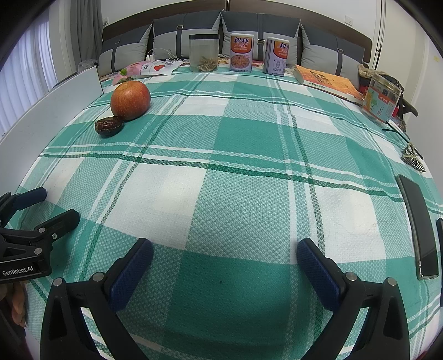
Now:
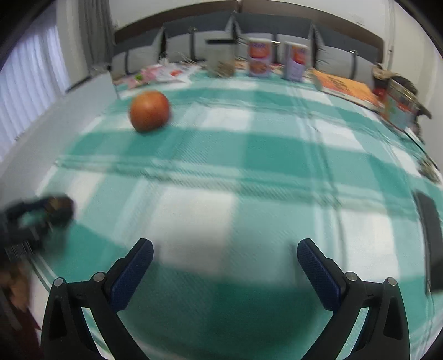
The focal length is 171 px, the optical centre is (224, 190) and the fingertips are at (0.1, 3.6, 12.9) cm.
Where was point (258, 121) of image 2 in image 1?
[235, 109]
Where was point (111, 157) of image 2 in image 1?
[91, 144]
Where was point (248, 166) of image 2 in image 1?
[222, 147]
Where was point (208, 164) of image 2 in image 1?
[183, 146]
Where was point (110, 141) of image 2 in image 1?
[92, 129]
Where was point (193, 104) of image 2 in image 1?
[174, 96]
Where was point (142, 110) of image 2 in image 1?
[122, 98]
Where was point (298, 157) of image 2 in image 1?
[273, 140]
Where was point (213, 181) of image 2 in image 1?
[187, 161]
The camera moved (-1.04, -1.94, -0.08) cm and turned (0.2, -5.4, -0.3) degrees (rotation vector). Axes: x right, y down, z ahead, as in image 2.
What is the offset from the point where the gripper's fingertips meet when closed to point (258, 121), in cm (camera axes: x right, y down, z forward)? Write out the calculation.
In image 1: (235, 109)
Lens distortion: too large to triangulate
Depth: about 23.2 cm
Right of the camera: about 5.0 cm
Down from the camera: about -10.1 cm
From the fingertips = (right, down, depth) - fingertips = (5.0, -10.1, 23.2) - (0.1, 3.6, 12.9) = (4.9, -13.7, 10.3) cm
Would the fingertips close on that exact spot? no
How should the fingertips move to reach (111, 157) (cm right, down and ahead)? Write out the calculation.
In image 1: (91, 144)
Lens distortion: too large to triangulate
Depth: about 20.3 cm
Right of the camera: about -16.3 cm
Down from the camera: about -4.7 cm
From the fingertips = (right, down, depth) - fingertips = (-16.3, -4.7, 20.3) - (0.1, 3.6, 12.9) = (-16.4, -8.3, 7.4) cm
Would the fingertips close on that exact spot? no
